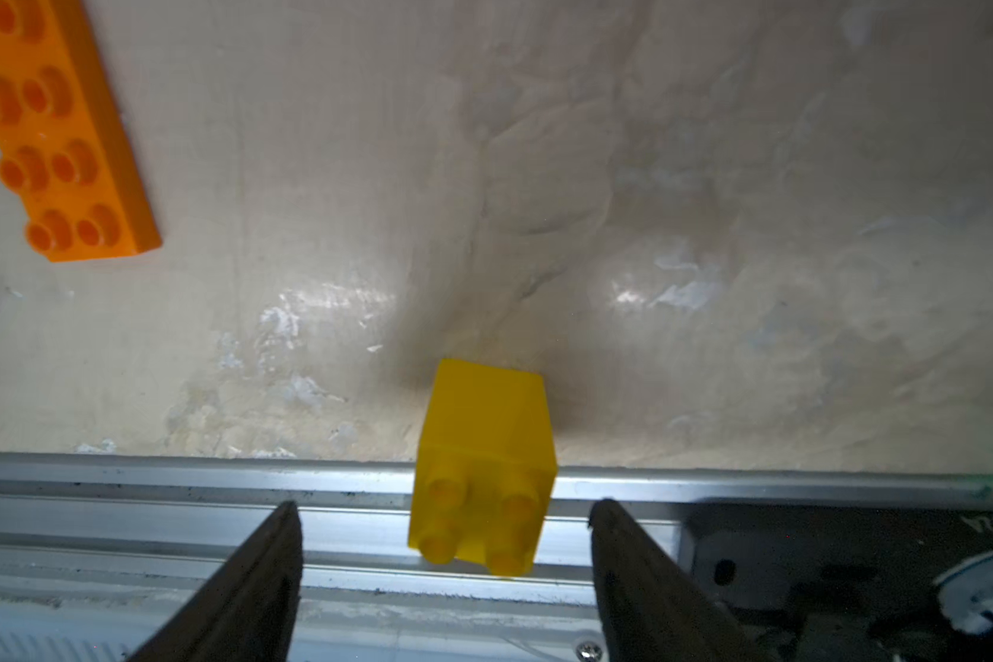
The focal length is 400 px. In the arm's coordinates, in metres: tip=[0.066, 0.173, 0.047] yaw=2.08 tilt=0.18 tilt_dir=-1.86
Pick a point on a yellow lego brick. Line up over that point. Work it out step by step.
Yellow lego brick: pixel (487, 458)
Where the gripper would land: (449, 531)
Offset right in the picture ≈ 0.008 m
Offset up in the picture ≈ 0.018 m
Picture right, in the arm's axes = (cos(yaw), sin(yaw)) = (cos(2.08), sin(2.08)) = (-0.487, 0.873)
Picture up, in the arm's axes = (-sin(yaw), cos(yaw)) = (-0.873, -0.487)
Move = offset right × picture right + offset up × picture up = 0.008 × (-0.487, 0.873) + 0.018 × (-0.873, -0.487) = (-0.020, -0.002) m
Goal = tip + move = (0.066, 0.173) + (-0.020, -0.002) = (0.046, 0.171) m
Distance to move = √((-0.020)² + (-0.002)²) = 0.02010 m
Lined up to begin with (within 0.02 m)? 0.02010 ≥ 0.02, so no
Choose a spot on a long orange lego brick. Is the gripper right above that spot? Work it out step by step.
Long orange lego brick: pixel (16, 28)
Where the gripper would land: (449, 531)
Offset right in the picture ≈ -0.111 m
Offset up in the picture ≈ 0.105 m
Picture right, in the arm's axes = (cos(yaw), sin(yaw)) = (cos(2.08), sin(2.08)) = (-0.487, 0.873)
Picture up, in the arm's axes = (-sin(yaw), cos(yaw)) = (-0.873, -0.487)
Move = offset right × picture right + offset up × picture up = -0.111 × (-0.487, 0.873) + 0.105 × (-0.873, -0.487) = (-0.038, -0.148) m
Goal = tip + move = (0.066, 0.173) + (-0.038, -0.148) = (0.028, 0.025) m
Distance to move = √((-0.038)² + (-0.148)²) = 0.153 m
Lined up (within 0.02 m)? 0.153 ≥ 0.02, so no
